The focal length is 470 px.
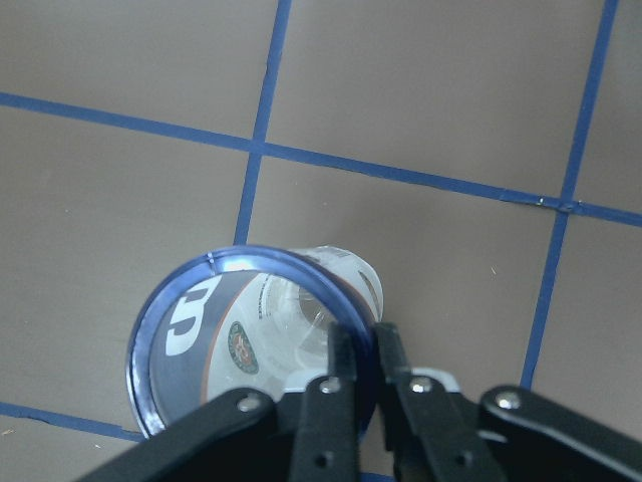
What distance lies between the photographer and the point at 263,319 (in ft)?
0.700

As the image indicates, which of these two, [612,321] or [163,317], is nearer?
[163,317]

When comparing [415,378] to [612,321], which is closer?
[415,378]

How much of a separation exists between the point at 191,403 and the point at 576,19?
0.381 meters

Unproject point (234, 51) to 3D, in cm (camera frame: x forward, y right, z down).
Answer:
(36.1, -7.3, -14.4)

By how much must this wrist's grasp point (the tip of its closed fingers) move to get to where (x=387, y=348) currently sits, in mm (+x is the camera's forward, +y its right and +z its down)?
(-18, 6, -6)

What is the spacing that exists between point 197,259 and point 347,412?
91 millimetres

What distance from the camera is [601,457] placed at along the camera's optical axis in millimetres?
88

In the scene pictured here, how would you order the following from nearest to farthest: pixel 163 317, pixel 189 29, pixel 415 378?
pixel 415 378 → pixel 163 317 → pixel 189 29

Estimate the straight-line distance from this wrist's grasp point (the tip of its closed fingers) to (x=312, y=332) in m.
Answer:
0.075

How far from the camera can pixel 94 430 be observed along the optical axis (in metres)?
0.368

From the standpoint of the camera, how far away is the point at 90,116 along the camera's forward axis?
14.27 inches

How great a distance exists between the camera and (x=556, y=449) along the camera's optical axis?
93 mm

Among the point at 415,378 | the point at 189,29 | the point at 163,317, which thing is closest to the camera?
the point at 415,378

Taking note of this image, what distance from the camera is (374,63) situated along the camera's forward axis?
1.184 ft

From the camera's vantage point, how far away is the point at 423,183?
0.362 meters

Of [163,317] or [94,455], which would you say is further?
[94,455]

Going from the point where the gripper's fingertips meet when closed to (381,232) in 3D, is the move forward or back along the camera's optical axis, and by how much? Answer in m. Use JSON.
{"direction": "forward", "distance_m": 0.205}

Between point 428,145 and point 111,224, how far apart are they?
0.253 m

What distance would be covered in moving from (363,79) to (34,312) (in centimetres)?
31.4

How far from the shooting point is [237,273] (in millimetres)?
199

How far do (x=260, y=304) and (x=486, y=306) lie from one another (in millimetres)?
218

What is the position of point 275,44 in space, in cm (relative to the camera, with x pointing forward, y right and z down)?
(36.1, -4.2, -15.0)

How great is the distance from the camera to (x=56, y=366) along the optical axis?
0.367 m

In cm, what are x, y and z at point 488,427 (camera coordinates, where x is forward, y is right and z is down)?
(10.3, 3.5, 4.1)

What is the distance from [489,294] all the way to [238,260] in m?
0.257

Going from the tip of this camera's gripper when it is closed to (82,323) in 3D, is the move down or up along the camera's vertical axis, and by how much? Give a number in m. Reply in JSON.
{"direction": "down", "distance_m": 0.027}
